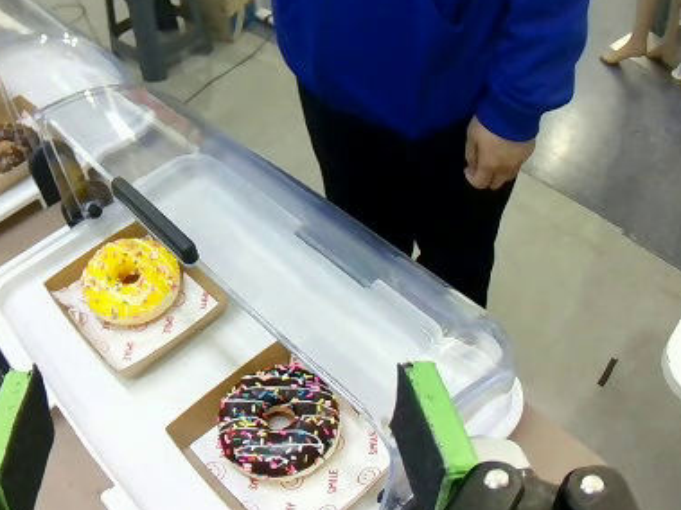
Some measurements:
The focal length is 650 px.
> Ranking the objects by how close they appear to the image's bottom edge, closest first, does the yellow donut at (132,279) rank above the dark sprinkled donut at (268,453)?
no
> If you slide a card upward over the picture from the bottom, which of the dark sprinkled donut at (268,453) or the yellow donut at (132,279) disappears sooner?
the dark sprinkled donut
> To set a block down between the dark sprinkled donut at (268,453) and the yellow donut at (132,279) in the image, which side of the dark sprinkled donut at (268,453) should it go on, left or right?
left
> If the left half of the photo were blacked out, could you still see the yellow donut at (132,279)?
no
